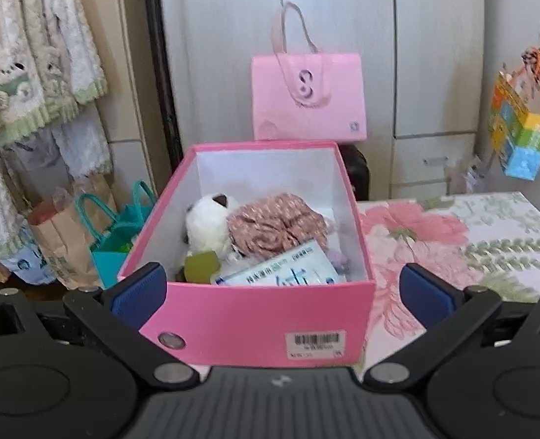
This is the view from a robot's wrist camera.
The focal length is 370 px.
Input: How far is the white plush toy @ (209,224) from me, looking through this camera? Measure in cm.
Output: Approximately 42.3 centimetres.
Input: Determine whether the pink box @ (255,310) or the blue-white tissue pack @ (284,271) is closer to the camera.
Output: The pink box.
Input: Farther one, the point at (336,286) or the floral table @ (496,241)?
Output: The floral table @ (496,241).
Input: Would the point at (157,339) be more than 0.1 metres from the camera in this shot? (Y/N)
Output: Y.
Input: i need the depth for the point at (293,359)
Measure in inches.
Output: Approximately 12.2 inches.
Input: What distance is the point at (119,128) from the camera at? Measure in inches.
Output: Approximately 47.6 inches.
